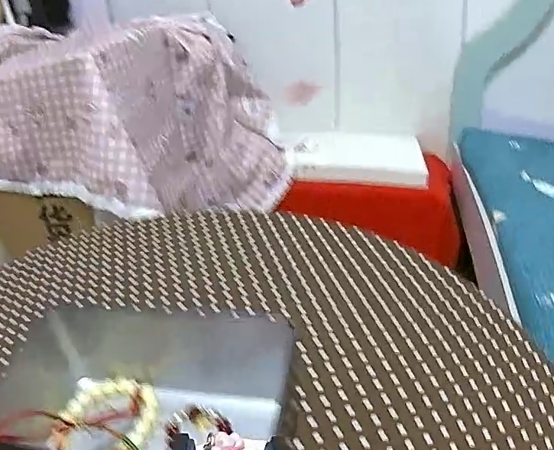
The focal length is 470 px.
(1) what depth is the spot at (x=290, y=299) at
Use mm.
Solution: It's roughly 347mm from the lens.
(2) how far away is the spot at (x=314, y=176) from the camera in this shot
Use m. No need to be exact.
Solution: Somewhere near 1.34m.
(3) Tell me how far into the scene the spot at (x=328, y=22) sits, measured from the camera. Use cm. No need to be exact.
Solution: Roughly 139cm.
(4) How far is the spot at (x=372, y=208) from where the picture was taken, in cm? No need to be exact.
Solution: Depth: 130cm.
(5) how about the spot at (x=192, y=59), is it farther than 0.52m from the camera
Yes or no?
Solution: Yes
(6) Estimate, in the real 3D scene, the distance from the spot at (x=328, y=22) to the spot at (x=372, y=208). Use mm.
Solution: roughly 610mm
